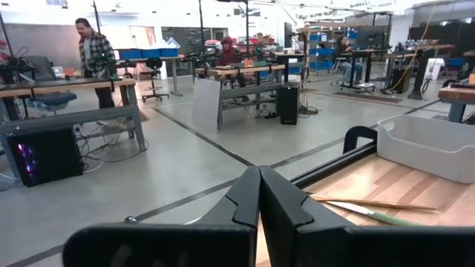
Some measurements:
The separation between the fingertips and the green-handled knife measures 13.6 inches.
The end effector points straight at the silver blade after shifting 6.8 inches right and 7.5 inches down.
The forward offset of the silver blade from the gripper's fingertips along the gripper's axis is 9.4 inches.
